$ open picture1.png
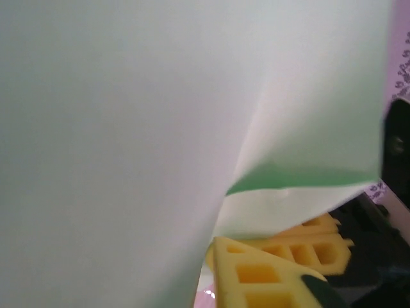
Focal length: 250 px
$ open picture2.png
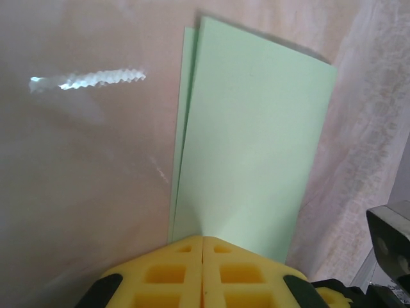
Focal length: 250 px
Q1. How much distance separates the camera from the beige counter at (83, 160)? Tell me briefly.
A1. Depth: 5.6 cm.

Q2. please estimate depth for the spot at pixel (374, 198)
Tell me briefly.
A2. Approximately 33.3 cm.

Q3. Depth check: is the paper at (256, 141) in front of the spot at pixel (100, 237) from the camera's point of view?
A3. no

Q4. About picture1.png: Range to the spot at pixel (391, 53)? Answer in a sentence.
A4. It's about 51.5 cm away.

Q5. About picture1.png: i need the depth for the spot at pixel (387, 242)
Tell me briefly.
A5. About 9.5 cm from the camera.

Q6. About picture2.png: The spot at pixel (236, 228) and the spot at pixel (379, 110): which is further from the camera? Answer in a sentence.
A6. The farther one is the spot at pixel (379, 110).

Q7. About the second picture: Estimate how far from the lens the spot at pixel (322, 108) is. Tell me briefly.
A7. 13.5 cm, roughly.

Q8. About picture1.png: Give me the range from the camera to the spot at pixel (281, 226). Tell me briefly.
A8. Roughly 11.2 cm from the viewpoint.

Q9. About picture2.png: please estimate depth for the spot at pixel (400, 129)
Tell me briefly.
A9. Roughly 32.8 cm from the viewpoint.

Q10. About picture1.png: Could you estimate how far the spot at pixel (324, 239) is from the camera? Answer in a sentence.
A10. It's roughly 9.8 cm from the lens.

